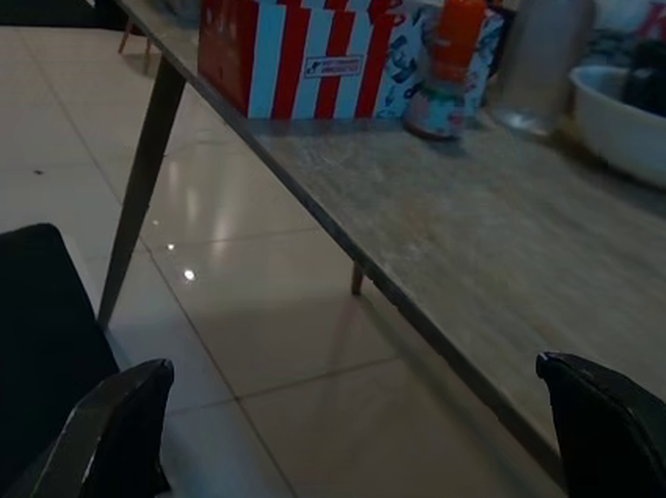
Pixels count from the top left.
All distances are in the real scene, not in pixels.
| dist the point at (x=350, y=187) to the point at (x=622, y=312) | 0.191m |
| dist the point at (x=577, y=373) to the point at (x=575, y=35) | 0.596m |
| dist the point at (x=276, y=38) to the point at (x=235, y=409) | 0.797m |
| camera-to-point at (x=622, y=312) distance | 0.367m |
